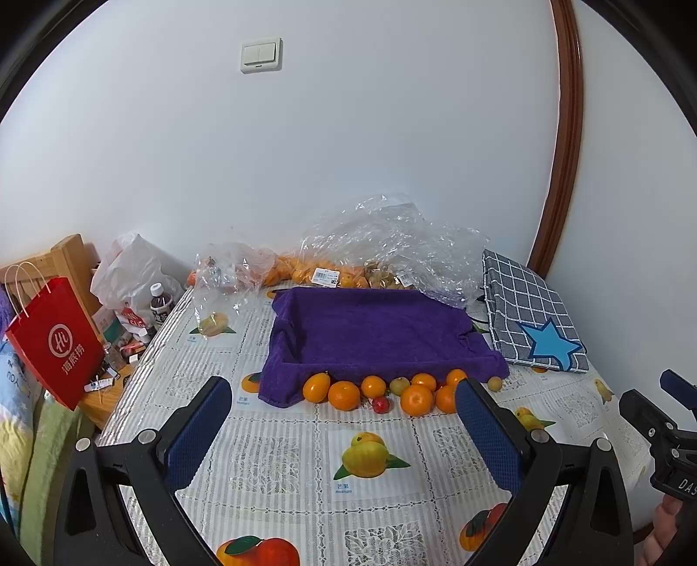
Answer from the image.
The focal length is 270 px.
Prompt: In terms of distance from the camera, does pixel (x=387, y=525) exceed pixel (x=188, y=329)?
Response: Nope

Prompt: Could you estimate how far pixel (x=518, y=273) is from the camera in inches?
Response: 22.6 inches

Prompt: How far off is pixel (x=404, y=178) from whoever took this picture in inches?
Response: 22.8 inches

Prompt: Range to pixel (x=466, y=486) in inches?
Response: 9.1 inches

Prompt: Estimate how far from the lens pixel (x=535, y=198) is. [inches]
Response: 23.5 inches

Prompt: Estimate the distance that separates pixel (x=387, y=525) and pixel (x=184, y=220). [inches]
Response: 29.8 inches

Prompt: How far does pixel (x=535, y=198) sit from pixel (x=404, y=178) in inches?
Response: 16.3 inches

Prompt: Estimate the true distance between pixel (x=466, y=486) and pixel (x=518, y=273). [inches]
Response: 21.1 inches

